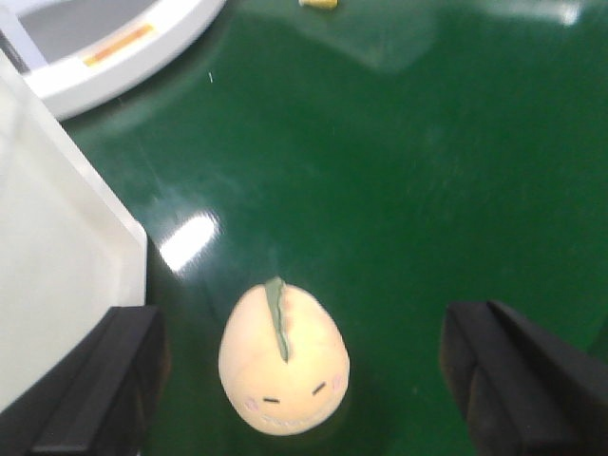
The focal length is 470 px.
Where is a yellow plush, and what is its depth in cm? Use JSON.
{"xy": [283, 365], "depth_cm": 25.6}
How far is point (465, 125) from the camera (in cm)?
42.4
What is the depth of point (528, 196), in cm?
38.0
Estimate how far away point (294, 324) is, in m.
0.268
